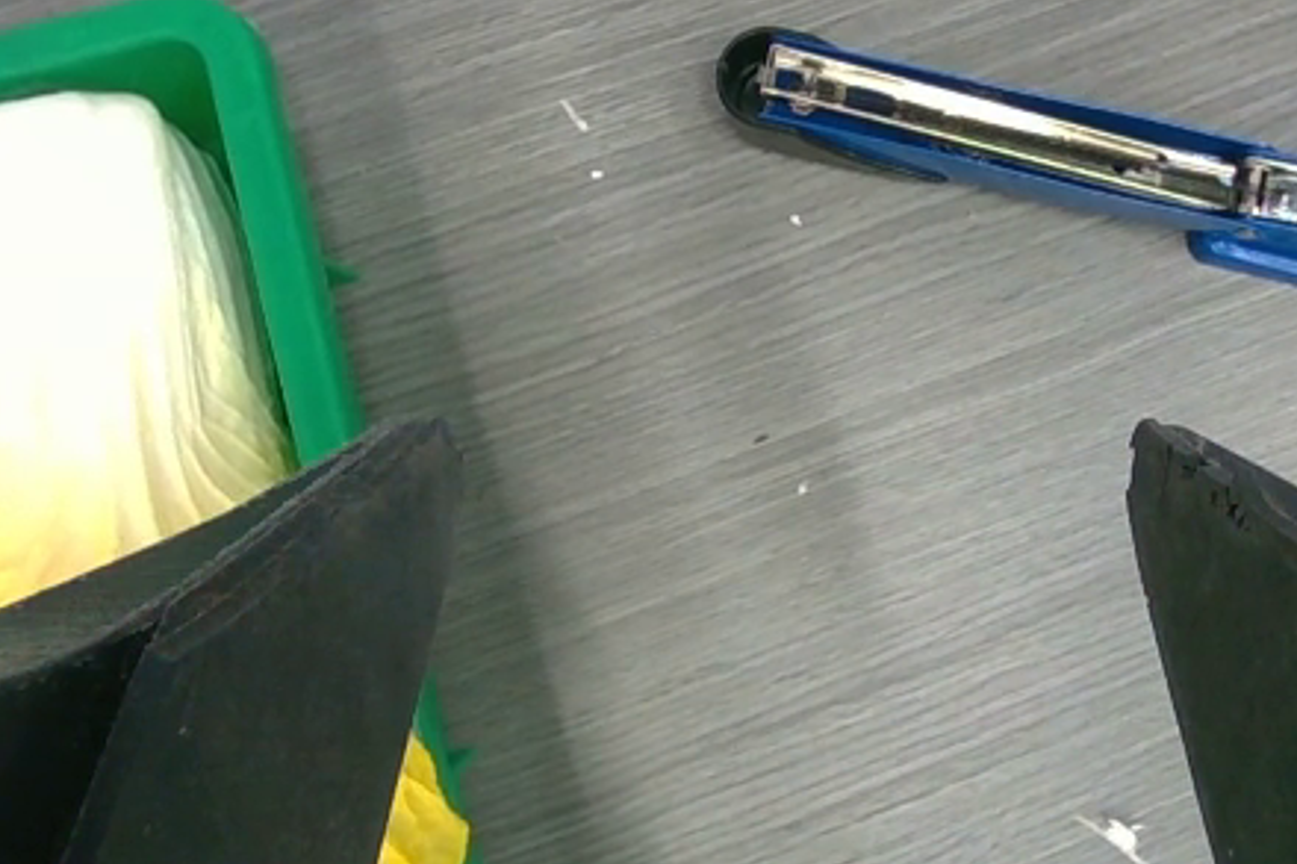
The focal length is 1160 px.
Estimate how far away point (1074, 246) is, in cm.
32.3
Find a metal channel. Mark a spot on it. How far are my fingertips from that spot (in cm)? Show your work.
Where the fingertips would meet: at (790, 449), depth ≈ 14.9 cm
Metal channel: at (809, 81), depth ≈ 29.5 cm
Forward = object depth - fingertip depth = 29.5 - 14.9 = 14.6 cm
Right of the fingertips ≈ 0.2 cm
Down from the fingertips ≈ -7.6 cm
Straight-line distance = sqrt(forward^2 + right^2 + down^2) = sqrt(14.6^2 + 0.2^2 + (-7.6)^2) = 16.5 cm
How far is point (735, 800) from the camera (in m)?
0.300
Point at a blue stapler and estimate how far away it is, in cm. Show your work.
Position in the image: (1274, 213)
Edges: (1218, 264), (1247, 143)
Span in pixels = sqrt((1247 - 1218)^2 + (264 - 143)^2) = 124 px
Real span ≈ 3.5 cm
Distance = focal length * real span / span in pixels = 1160 * 3.5 / 124 = 32.7 cm
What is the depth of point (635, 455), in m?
0.308
